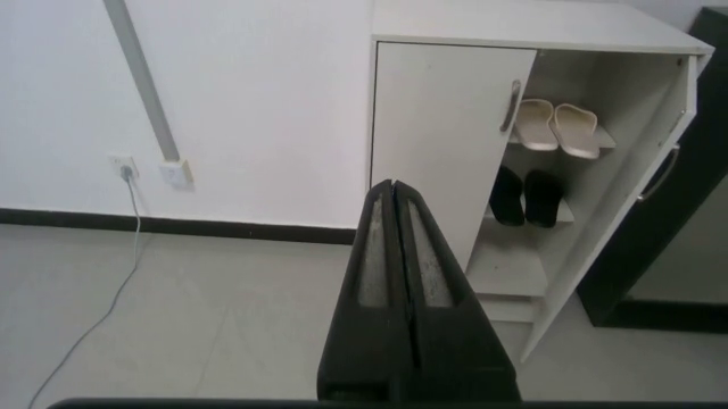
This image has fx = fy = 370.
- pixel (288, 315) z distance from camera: 108.1 cm.
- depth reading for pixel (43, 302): 108.9 cm.
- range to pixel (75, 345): 99.9 cm.
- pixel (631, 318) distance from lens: 108.1 cm.
